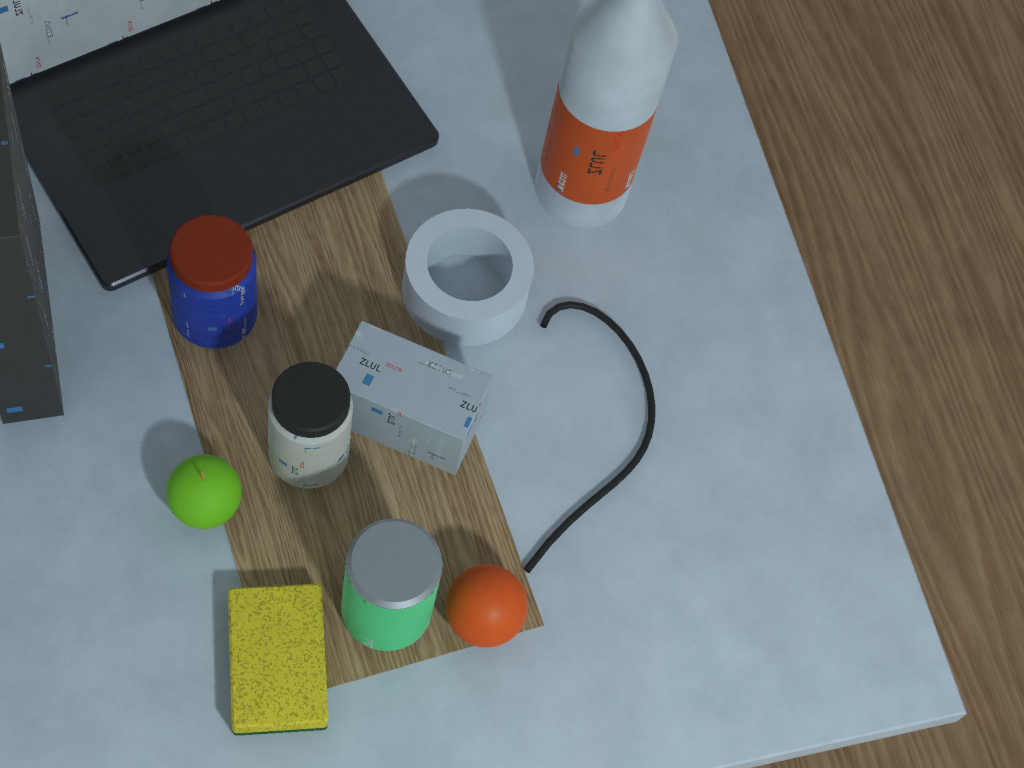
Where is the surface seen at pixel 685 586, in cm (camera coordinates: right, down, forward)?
(14.6, 17.1, 147.7)

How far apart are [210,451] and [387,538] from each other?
217 millimetres

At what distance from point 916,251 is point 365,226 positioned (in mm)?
1139

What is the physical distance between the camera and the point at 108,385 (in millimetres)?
1496

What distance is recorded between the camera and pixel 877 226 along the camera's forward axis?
249.8 centimetres

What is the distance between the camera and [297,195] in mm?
1590

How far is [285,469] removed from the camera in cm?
144.5

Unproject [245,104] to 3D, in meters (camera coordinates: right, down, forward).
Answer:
(-0.248, -0.260, 1.627)

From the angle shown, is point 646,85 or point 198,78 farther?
point 198,78

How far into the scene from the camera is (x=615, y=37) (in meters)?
1.403

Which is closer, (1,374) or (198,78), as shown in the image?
(1,374)

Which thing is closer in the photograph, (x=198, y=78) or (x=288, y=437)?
(x=288, y=437)

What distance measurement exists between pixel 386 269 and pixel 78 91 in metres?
0.332

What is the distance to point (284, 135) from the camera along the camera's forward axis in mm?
1618

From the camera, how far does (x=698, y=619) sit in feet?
4.807

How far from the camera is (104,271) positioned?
1.531m

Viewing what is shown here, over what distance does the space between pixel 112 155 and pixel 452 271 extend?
325 millimetres

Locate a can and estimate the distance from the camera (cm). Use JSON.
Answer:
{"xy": [390, 584], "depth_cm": 132.8}
